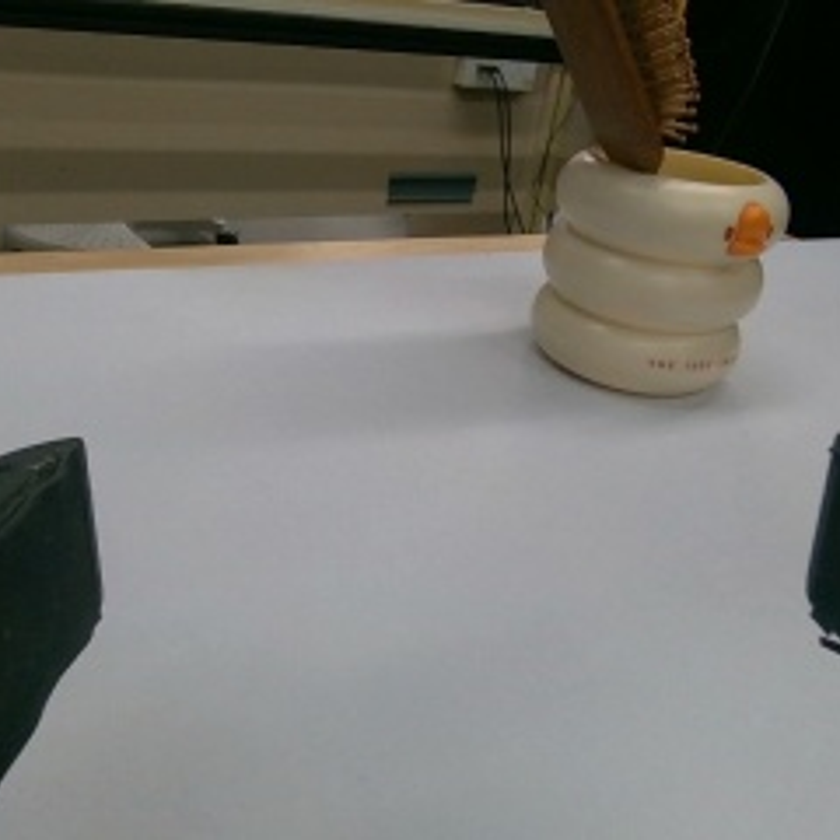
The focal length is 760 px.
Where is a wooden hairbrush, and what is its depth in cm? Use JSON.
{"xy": [621, 36], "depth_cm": 28.5}
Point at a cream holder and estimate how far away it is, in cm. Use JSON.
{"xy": [663, 236], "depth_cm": 31.6}
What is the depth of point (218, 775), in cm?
16.8
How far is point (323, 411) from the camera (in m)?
0.315
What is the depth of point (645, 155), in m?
0.311
